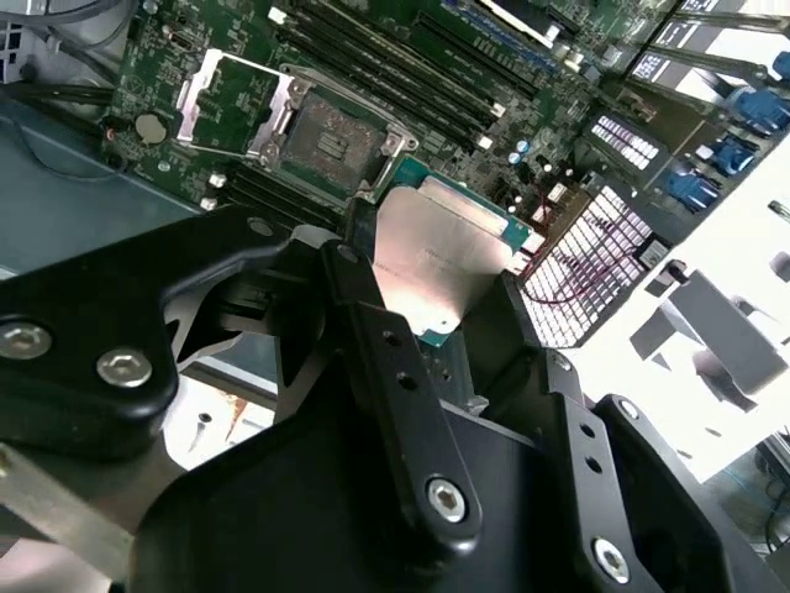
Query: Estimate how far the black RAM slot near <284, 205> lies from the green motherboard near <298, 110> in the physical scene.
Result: ~2.7 in
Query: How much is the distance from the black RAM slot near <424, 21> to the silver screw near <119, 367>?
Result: ~11.7 in
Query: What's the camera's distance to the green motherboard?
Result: ~12.8 in
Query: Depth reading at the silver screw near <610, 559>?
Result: ~2.6 in
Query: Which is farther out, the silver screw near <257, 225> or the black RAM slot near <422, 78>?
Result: the black RAM slot
